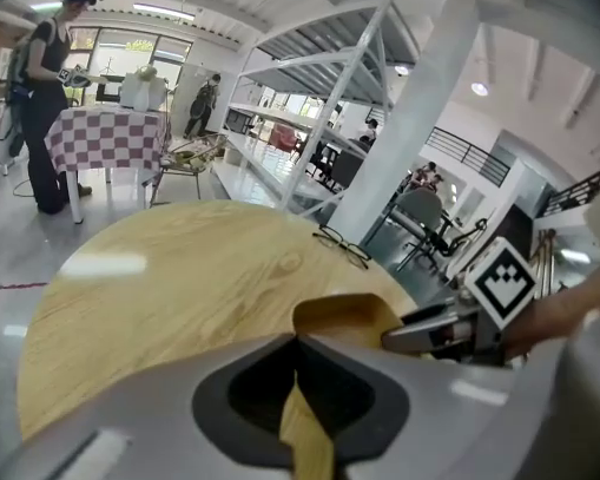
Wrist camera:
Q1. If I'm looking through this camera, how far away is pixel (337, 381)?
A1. ~68 mm.

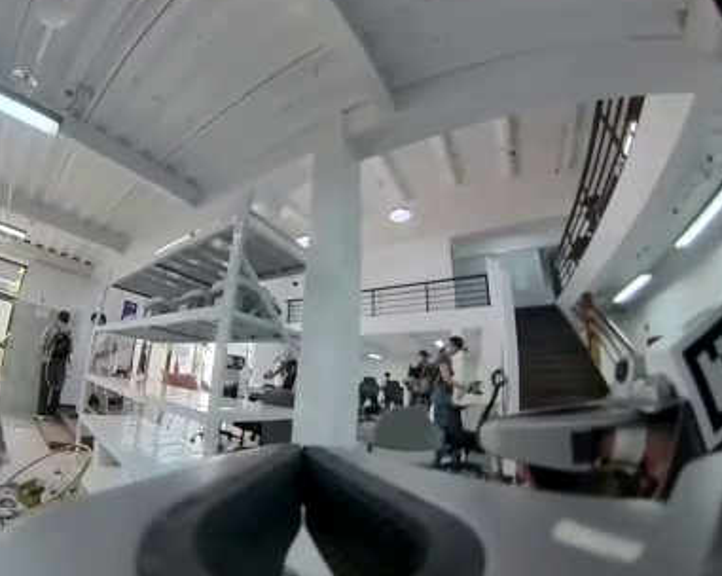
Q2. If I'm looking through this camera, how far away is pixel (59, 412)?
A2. ~2724 mm.

